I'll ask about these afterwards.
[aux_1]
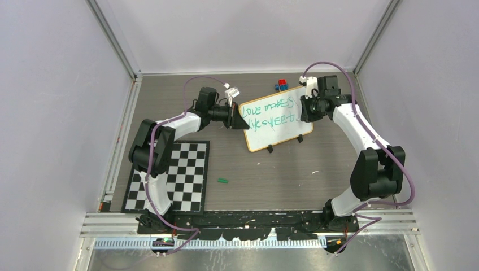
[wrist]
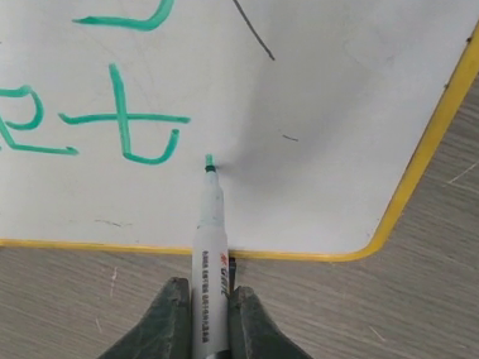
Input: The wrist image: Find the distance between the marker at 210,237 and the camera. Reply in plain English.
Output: It's 150 millimeters away.
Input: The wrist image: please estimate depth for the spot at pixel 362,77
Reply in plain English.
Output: Approximately 144 millimeters.
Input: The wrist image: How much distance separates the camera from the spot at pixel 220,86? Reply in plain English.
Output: Maybe 150 millimeters.
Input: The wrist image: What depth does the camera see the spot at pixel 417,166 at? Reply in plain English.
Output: That's 175 millimeters.
